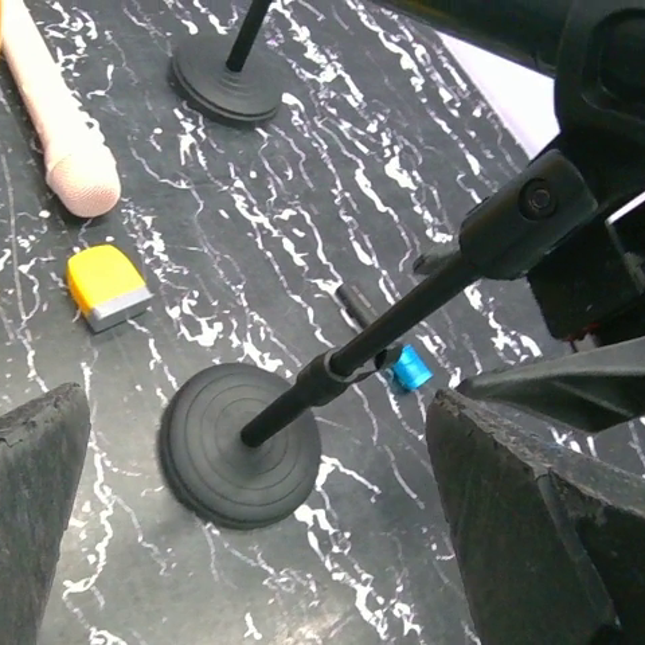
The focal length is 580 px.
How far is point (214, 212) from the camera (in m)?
0.48
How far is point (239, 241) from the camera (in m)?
0.48
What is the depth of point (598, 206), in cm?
15.9
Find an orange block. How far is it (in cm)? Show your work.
Position in the image: (105, 285)
Opposite edges: (86, 249), (124, 320)
Span in pixels = √((124 - 86)² + (320 - 249)²) = 81 px
True span ≈ 5.5 cm
Depth = focal length × true span / span in pixels = 580 × 5.5 / 81 = 39.4 cm
